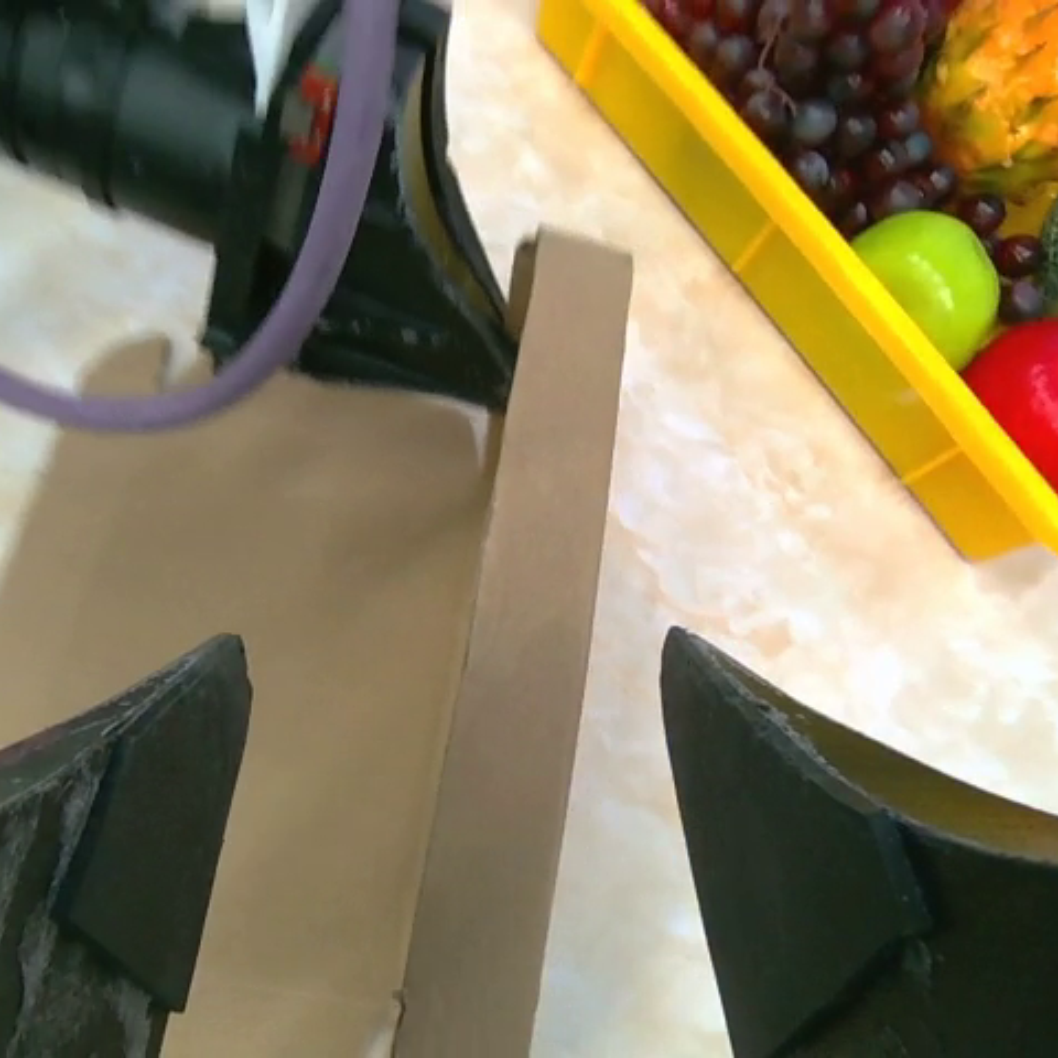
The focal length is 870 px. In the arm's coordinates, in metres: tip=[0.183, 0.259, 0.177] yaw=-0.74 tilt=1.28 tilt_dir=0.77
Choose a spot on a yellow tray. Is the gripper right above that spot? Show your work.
Yellow tray: at (990, 501)
Spot straight below the gripper: (359, 779)
Offset right in the picture ≈ 0.249 m
Offset up in the picture ≈ 0.112 m
Picture right, in the arm's axes = (cos(yaw), sin(yaw)) = (cos(-0.74), sin(-0.74)) = (0.738, -0.674)
Picture up, in the arm's axes = (-sin(yaw), cos(yaw)) = (0.674, 0.738)
Move = offset right × picture right + offset up × picture up = 0.249 × (0.738, -0.674) + 0.112 × (0.674, 0.738) = (0.259, -0.085) m
Goal = tip + move = (0.183, 0.259) + (0.259, -0.085) = (0.442, 0.174) m
Distance to move = √(0.259² + (-0.085)²) = 0.273 m
Lined up (within 0.02 m)? 0.273 ≥ 0.02, so no
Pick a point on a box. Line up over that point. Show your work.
Box: at (402, 560)
Spot straight below the gripper: (359, 779)
Offset right in the picture ≈ 0.011 m
Offset up in the picture ≈ 0.081 m
Picture right, in the arm's axes = (cos(yaw), sin(yaw)) = (cos(-0.74), sin(-0.74)) = (0.738, -0.674)
Picture up, in the arm's axes = (-sin(yaw), cos(yaw)) = (0.674, 0.738)
Move = offset right × picture right + offset up × picture up = 0.011 × (0.738, -0.674) + 0.081 × (0.674, 0.738) = (0.063, 0.052) m
Goal = tip + move = (0.183, 0.259) + (0.063, 0.052) = (0.246, 0.311) m
Distance to move = √(0.063² + 0.052²) = 0.082 m
Lined up to begin with (within 0.02 m)? 0.082 ≥ 0.02, so no
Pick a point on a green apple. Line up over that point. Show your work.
Green apple: at (931, 263)
Spot straight below the gripper: (359, 779)
Offset right in the picture ≈ 0.216 m
Offset up in the picture ≈ 0.203 m
Picture right, in the arm's axes = (cos(yaw), sin(yaw)) = (cos(-0.74), sin(-0.74)) = (0.738, -0.674)
Picture up, in the arm's axes = (-sin(yaw), cos(yaw)) = (0.674, 0.738)
Move = offset right × picture right + offset up × picture up = 0.216 × (0.738, -0.674) + 0.203 × (0.674, 0.738) = (0.296, 0.004) m
Goal = tip + move = (0.183, 0.259) + (0.296, 0.004) = (0.479, 0.263) m
Distance to move = √(0.296² + 0.004²) = 0.296 m
Lined up to begin with (within 0.02 m)? 0.296 ≥ 0.02, so no
